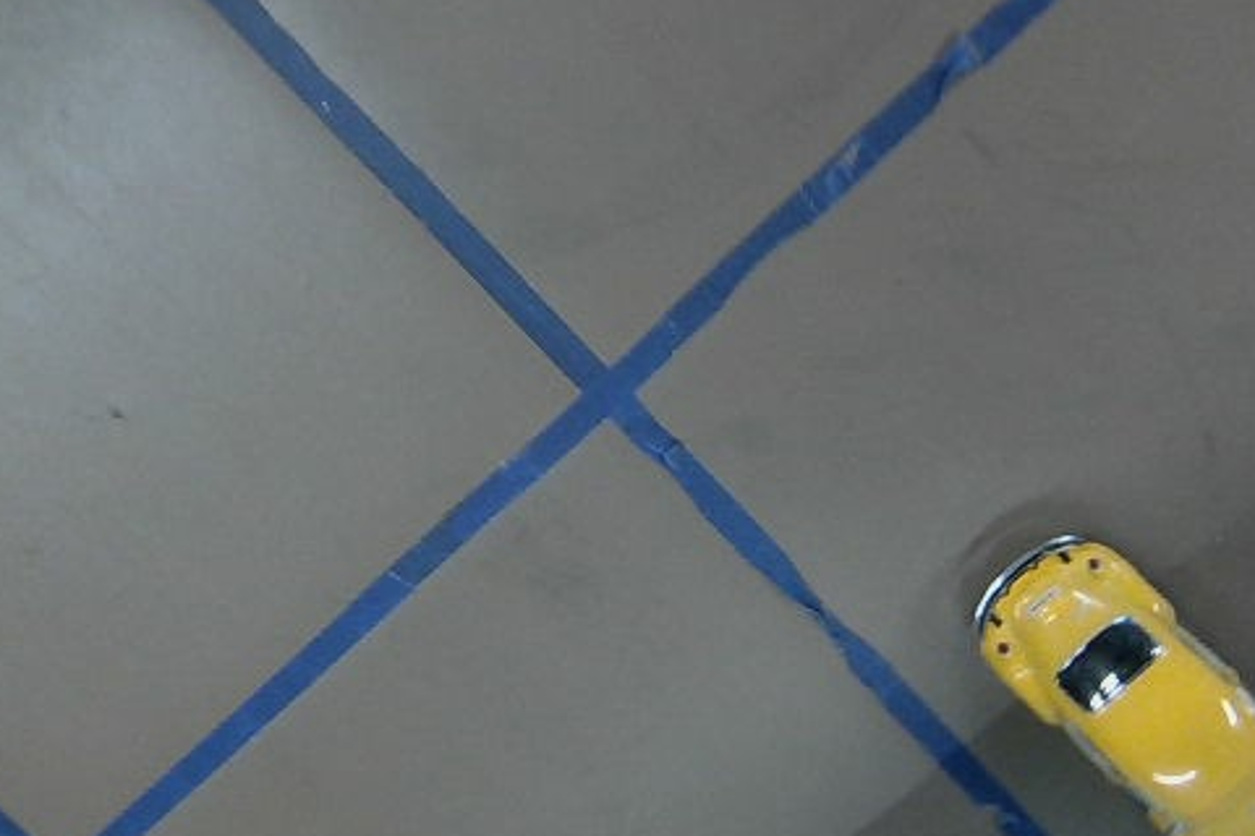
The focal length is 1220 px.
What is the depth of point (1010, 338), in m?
0.342
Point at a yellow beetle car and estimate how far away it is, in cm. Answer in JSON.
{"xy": [1094, 649], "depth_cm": 33.2}
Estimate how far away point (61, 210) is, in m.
0.346
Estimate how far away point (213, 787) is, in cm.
38.8
